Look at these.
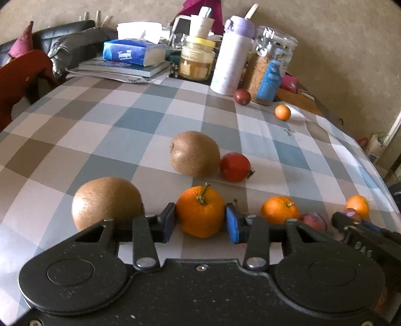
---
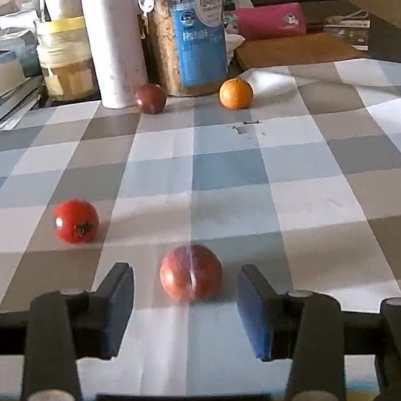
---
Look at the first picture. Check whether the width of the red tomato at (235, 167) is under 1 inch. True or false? false
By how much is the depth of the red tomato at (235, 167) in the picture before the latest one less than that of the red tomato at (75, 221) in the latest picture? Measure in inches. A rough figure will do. 4 inches
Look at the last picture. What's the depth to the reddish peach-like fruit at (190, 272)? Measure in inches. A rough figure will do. 10 inches
